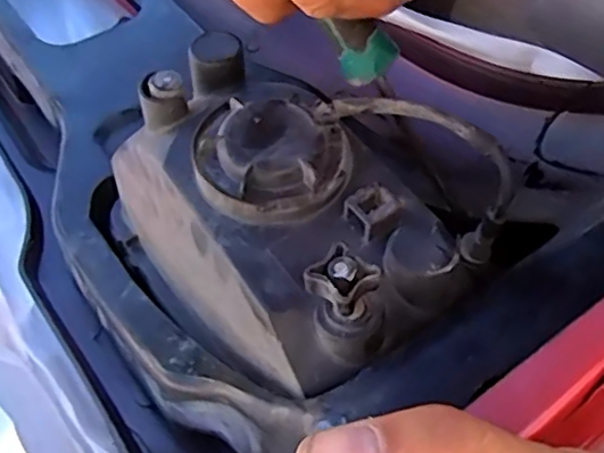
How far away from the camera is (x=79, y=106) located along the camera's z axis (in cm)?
47.4

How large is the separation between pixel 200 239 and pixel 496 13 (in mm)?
483

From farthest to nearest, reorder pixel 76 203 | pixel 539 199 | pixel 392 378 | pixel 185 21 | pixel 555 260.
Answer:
pixel 185 21, pixel 76 203, pixel 539 199, pixel 555 260, pixel 392 378

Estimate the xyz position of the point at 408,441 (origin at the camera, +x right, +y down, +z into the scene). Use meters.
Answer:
(0.021, 0.043, 0.135)

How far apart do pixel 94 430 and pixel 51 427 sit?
27 millimetres

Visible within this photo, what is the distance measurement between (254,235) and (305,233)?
0.020 meters

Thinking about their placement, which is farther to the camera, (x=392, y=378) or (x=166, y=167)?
(x=166, y=167)

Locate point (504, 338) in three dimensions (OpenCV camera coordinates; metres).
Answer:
(0.070, 0.039, 0.235)

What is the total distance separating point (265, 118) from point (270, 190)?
0.105 ft

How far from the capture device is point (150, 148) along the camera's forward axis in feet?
0.989

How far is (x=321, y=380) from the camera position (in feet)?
0.801

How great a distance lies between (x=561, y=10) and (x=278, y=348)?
52.9 cm

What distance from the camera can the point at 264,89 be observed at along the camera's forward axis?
33.2 cm

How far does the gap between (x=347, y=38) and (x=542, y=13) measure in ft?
1.433

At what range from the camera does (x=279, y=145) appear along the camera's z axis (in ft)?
0.867

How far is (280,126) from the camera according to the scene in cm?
27.1

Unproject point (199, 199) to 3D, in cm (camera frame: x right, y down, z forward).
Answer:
(-4.2, -1.1, 27.3)

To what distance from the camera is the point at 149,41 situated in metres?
0.521

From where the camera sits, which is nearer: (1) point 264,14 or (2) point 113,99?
(1) point 264,14

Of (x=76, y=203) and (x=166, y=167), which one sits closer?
(x=166, y=167)

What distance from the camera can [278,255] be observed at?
0.840 feet

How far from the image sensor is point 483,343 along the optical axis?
0.772 ft

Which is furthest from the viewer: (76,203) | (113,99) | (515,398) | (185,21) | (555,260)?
(185,21)
